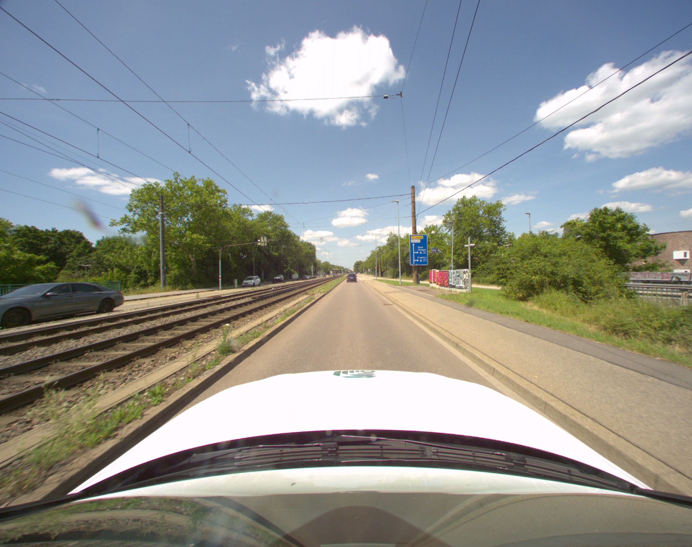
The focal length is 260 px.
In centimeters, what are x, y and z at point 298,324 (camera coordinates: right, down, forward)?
(-158, 156, 778)

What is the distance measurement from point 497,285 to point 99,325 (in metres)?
16.1

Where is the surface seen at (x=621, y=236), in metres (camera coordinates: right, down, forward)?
(23.16, -3.02, 22.19)

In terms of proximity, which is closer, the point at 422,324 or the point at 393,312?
the point at 422,324

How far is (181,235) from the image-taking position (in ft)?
105

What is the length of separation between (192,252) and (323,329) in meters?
33.3

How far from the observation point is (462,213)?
139ft

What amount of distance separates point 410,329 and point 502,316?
2.57 metres

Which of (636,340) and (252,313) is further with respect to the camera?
(252,313)

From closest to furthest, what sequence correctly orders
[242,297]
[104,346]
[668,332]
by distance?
1. [668,332]
2. [104,346]
3. [242,297]

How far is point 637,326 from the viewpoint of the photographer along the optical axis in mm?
4629

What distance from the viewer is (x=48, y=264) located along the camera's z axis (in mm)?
20644

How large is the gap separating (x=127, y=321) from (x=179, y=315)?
1898mm

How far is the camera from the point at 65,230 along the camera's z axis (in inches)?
2306

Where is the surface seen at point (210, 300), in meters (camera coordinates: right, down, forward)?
(-8.93, 1.79, 16.49)

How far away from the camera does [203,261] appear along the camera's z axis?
129 feet

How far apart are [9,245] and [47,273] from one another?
4.45 meters

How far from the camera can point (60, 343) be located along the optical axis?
626 cm

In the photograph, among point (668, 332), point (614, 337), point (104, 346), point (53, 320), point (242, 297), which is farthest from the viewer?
point (242, 297)

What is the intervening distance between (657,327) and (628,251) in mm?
25453

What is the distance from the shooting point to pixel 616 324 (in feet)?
16.0

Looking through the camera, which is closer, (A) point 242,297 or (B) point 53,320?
(B) point 53,320

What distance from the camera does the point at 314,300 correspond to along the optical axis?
13640 millimetres
